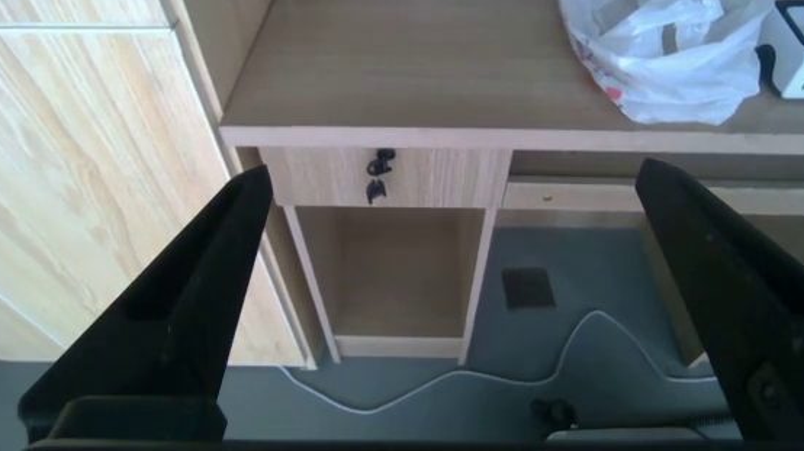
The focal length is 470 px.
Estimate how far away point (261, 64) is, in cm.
57.5
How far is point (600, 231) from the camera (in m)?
1.254
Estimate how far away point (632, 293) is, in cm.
114.7
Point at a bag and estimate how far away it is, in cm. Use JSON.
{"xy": [663, 6], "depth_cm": 44.8}
